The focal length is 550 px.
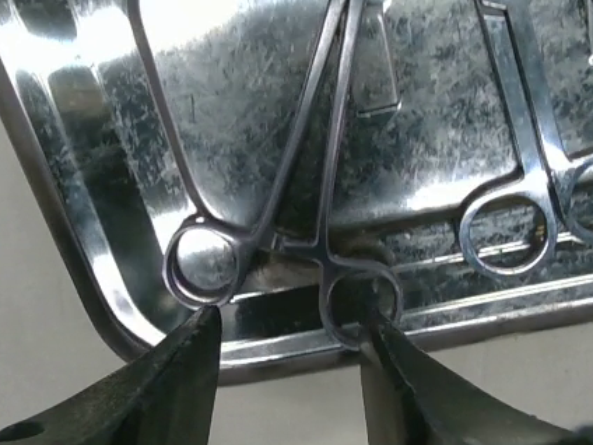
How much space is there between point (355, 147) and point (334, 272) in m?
0.04

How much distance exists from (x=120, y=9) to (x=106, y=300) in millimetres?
84

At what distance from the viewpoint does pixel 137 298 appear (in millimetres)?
169

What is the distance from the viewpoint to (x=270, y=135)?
0.482 ft

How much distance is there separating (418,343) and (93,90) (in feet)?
0.39

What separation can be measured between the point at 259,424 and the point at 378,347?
3.58 inches

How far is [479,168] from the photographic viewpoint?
14.5 centimetres

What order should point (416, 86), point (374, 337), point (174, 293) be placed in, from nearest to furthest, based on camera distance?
point (374, 337)
point (416, 86)
point (174, 293)

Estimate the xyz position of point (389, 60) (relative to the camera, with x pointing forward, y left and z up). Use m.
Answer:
(0.137, -0.024, 0.041)

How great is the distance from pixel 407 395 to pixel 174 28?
0.345 feet

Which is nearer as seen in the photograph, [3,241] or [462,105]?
[462,105]

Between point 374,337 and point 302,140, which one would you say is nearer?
point 374,337

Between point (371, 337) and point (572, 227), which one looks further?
point (572, 227)

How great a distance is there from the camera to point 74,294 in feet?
0.56

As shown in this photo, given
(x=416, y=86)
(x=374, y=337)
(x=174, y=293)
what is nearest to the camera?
(x=374, y=337)

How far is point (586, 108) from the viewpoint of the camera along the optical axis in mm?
136

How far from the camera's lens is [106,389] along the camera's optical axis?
0.298 ft

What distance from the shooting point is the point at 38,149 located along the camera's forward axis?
15.4 centimetres

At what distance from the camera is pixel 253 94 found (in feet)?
0.47

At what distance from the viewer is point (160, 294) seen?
0.549 ft

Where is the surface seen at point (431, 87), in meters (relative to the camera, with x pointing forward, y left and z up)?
(0.138, -0.035, 0.035)

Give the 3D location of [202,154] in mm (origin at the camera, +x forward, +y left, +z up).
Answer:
(150, 26, 19)

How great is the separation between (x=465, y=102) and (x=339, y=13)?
0.04 meters
